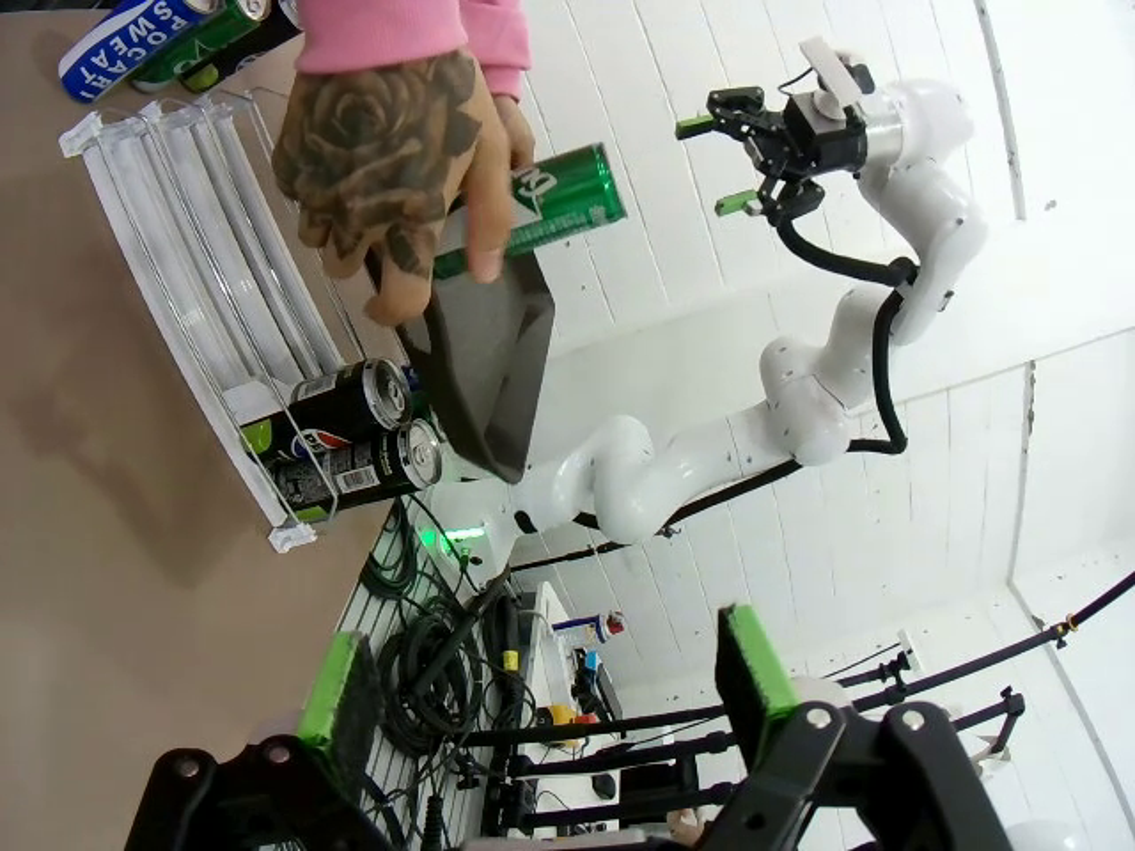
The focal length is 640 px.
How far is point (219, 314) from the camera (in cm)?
47.6
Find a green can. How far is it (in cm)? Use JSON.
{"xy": [180, 54], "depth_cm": 38.6}
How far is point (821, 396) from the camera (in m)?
0.906
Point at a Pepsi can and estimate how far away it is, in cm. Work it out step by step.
Location: (337, 408)
Endpoints: (314, 379), (339, 448)
Apparent size = sqrt((339 - 314)^2 + (448 - 379)^2) = 73 px
Real size: about 5.4 cm
Distance = focal length * real size / apparent size = 640 * 5.4 / 73 = 47.3 cm
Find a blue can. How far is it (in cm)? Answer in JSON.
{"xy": [139, 27], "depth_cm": 30.4}
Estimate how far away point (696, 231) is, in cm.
189.5
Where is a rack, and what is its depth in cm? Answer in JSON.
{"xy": [174, 167], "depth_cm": 43.9}
